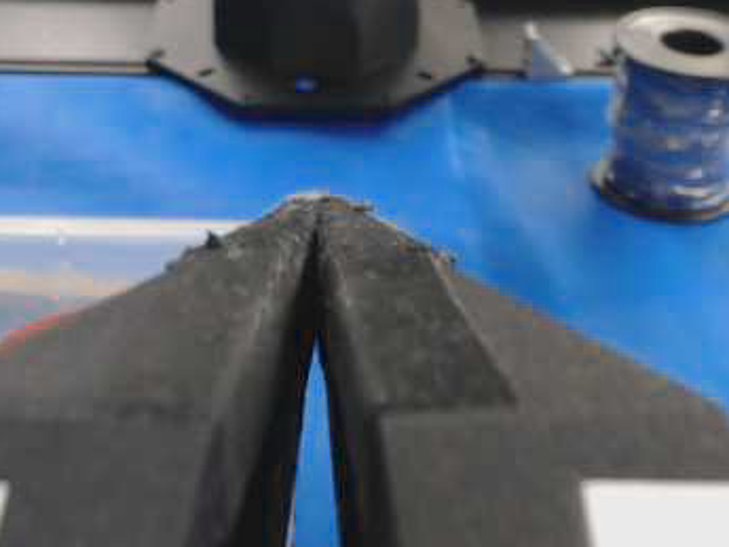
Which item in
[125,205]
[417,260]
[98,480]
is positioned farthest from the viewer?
[125,205]

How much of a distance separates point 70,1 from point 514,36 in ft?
0.992

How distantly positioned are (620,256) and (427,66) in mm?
206

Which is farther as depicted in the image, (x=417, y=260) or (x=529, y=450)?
(x=417, y=260)

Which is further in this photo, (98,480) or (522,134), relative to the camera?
(522,134)

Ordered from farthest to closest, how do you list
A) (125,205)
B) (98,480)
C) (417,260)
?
(125,205), (417,260), (98,480)

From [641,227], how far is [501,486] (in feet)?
2.006

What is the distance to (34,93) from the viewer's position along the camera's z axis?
78.0 cm

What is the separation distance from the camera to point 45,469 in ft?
0.293

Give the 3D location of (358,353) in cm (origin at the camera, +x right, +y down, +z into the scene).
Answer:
(-0.1, 0.7, 11.2)

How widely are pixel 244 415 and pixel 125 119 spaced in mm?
668

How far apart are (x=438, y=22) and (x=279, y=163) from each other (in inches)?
7.71

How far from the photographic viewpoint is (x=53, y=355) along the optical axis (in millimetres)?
104

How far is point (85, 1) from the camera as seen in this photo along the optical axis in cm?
90.6

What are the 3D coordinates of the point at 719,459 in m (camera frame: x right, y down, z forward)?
(0.023, 0.012, 0.089)

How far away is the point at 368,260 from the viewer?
13.4cm

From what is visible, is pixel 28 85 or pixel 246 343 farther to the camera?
pixel 28 85

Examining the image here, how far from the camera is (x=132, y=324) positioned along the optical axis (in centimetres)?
11.3

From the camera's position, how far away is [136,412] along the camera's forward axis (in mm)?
94

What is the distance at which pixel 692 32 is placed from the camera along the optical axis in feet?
2.263

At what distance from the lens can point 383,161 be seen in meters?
0.729

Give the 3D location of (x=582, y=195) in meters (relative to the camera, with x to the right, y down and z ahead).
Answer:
(0.114, -0.041, 0.710)
